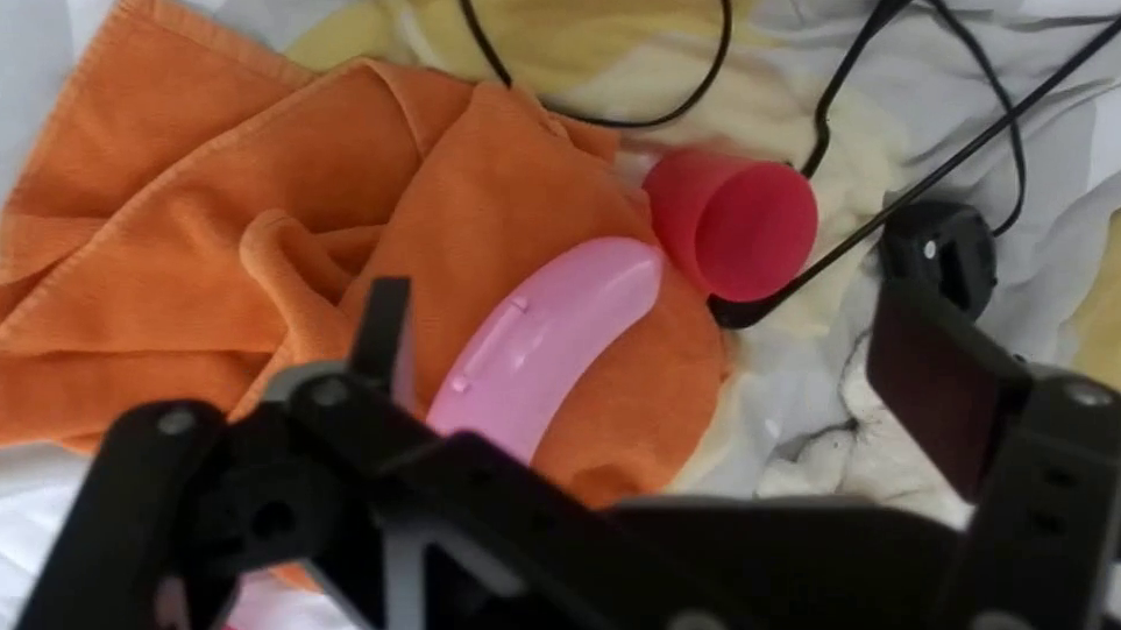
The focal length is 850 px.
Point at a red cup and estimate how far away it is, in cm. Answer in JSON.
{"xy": [733, 200], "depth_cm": 44.6}
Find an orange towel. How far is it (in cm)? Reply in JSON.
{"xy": [242, 183], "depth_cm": 43.0}
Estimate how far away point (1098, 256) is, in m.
0.61
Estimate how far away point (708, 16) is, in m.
0.49
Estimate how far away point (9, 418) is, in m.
0.42
